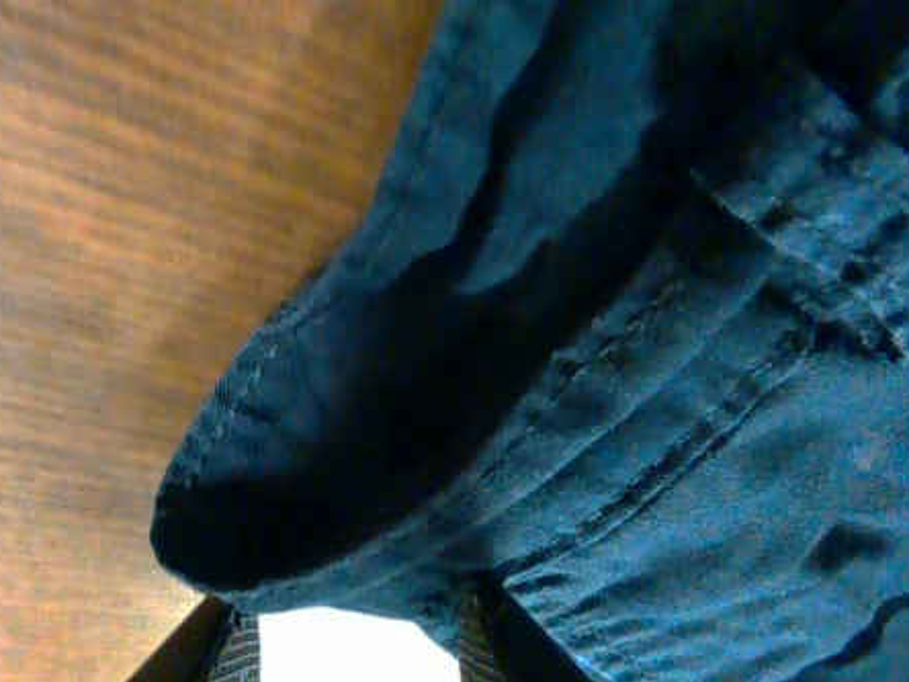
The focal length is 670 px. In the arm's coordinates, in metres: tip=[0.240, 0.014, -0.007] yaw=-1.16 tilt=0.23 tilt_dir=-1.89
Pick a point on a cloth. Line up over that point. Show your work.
Cloth: pixel (623, 390)
Spot straight below the gripper: (356, 603)
Gap right in the picture ~ 0.032 m
Gap up in the picture ~ 0.034 m
Picture right, in the arm's axes = (cos(yaw), sin(yaw)) = (cos(-1.16), sin(-1.16)) = (0.399, -0.917)
Picture up, in the arm's axes = (-sin(yaw), cos(yaw)) = (0.917, 0.399)
Move = gap right * picture right + gap up * picture up = 0.032 * (0.399, -0.917) + 0.034 * (0.917, 0.399) = (0.044, -0.016) m
Goal = tip + move = (0.240, 0.014) + (0.044, -0.016) = (0.284, -0.002) m
Distance to move = sqrt(0.044**2 + (-0.016)**2) = 0.047 m
Lined up before the move (within 0.02 m)? 0.047 >= 0.02, so no
